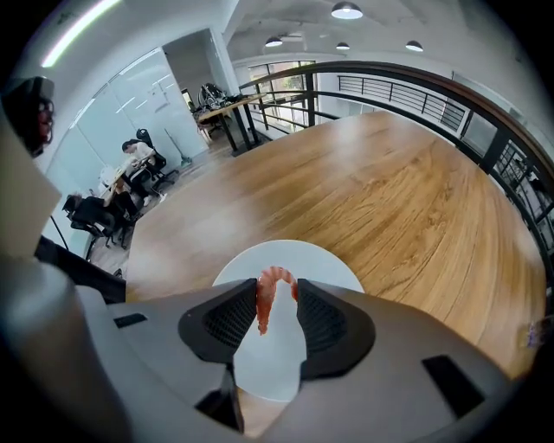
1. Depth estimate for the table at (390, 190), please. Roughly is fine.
15 cm
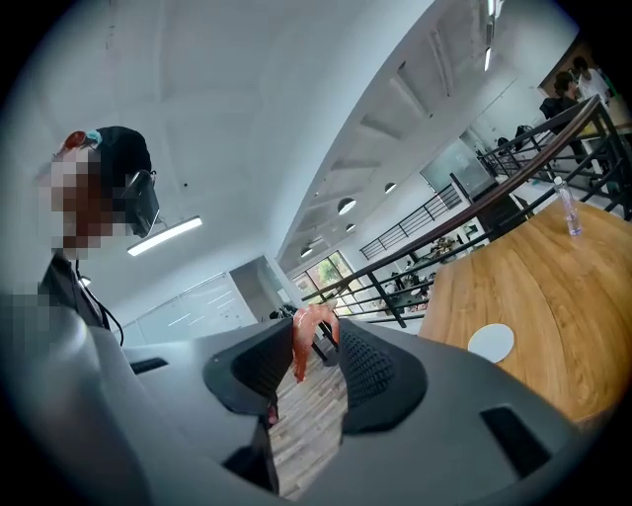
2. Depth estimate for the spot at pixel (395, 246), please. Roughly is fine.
650 cm
